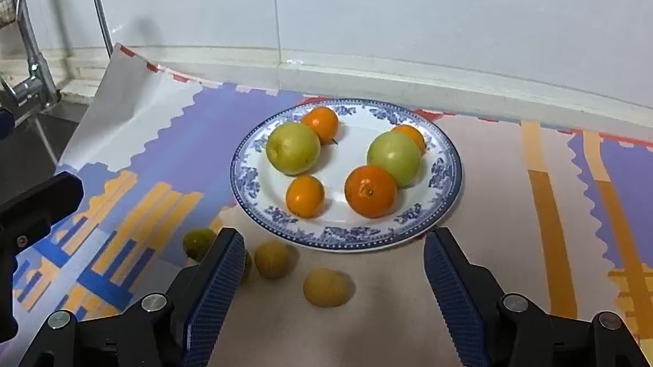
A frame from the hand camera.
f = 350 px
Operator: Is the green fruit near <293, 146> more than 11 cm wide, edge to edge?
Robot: nope
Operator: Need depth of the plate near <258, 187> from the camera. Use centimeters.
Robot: 30.6 cm
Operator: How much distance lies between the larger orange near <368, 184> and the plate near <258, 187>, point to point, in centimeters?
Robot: 10.2 cm
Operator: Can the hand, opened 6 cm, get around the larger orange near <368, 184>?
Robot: yep
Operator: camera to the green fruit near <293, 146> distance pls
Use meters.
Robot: 0.306 m
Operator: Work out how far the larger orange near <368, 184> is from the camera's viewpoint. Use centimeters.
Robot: 26.8 cm
